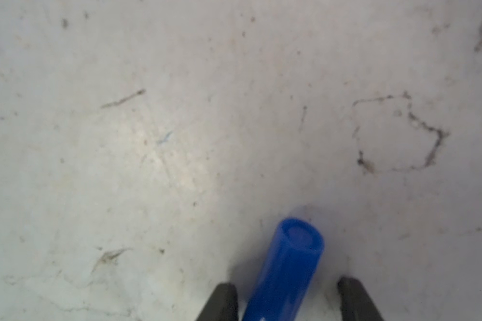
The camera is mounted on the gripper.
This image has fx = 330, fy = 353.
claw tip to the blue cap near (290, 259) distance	2cm
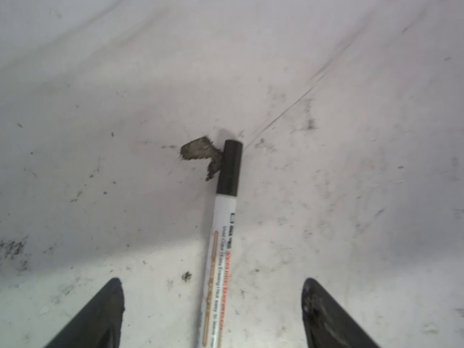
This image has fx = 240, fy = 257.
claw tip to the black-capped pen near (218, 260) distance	6cm
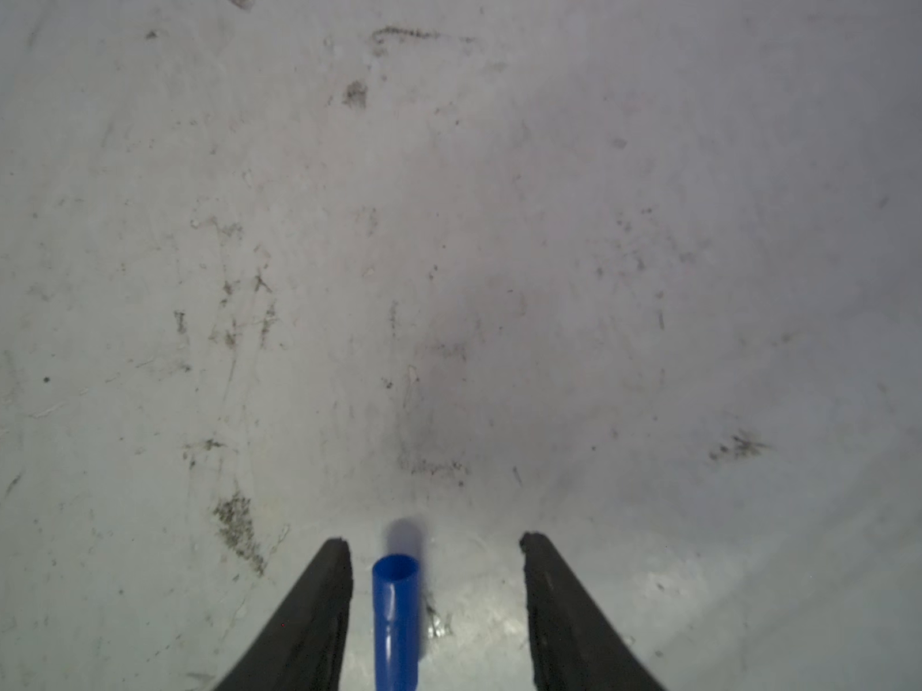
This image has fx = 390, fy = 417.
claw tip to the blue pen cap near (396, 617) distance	3cm
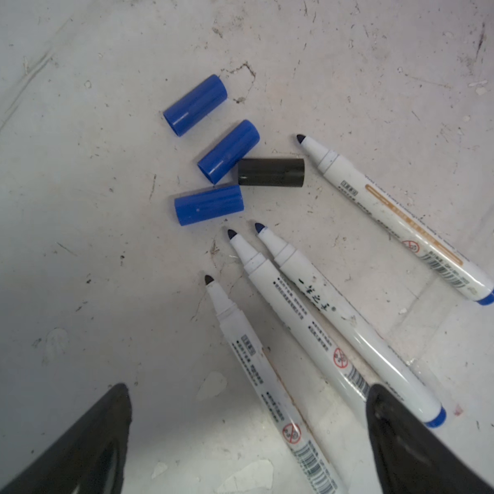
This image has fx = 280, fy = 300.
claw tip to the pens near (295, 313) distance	5cm
